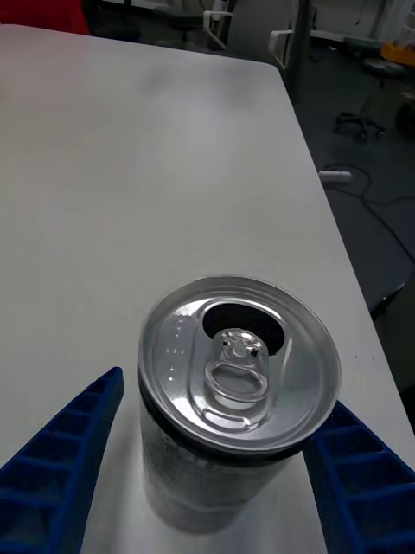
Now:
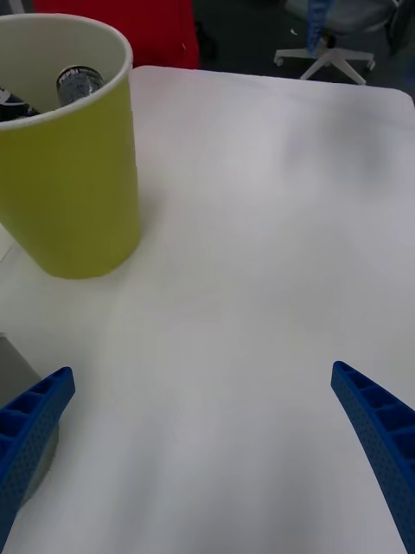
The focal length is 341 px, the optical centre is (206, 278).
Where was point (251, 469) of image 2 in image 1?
[18, 312]
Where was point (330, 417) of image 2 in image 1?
[150, 259]
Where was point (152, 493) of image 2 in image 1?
out of view
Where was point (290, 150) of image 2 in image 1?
[153, 81]
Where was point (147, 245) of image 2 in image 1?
out of view
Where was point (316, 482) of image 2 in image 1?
[113, 321]
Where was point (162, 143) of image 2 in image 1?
[12, 66]
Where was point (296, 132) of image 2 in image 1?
[163, 73]
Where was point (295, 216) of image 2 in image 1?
[146, 117]
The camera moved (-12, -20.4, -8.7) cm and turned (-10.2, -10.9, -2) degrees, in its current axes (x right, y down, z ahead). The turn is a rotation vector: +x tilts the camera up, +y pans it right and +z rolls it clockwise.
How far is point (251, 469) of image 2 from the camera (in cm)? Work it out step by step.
Same point in image 1: (18, 312)
Lens distortion: small
Corrected for the turn = (18, 312) rotated by (10.2, 10.9, 2) degrees = (96, 246)
Shift in y = 246 − 469 = -223 px
Pixels from centre = 246 − 278 = -32 px
Depth = (focal length × move down − pixels from centre × move ahead) / shift = (341 × (-20.4) − (-32) × (-8.7)) / (-223) = (-6956.4 − 278.4) / (-223) = -7234.8 / (-223) = 32.4 cm
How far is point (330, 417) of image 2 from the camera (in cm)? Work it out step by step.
Same point in image 1: (150, 259)
Lens distortion: small
Corrected for the turn = (150, 259) rotated by (10.2, 10.9, 2) degrees = (217, 196)
Shift in y = 196 − 417 = -221 px
Pixels from centre = 196 − 278 = -82 px
Depth = (focal length × move down − pixels from centre × move ahead) / shift = (341 × (-20.4) − (-82) × (-8.7)) / (-221) = (-6956.4 − 713.4) / (-221) = -7669.8 / (-221) = 34.7 cm
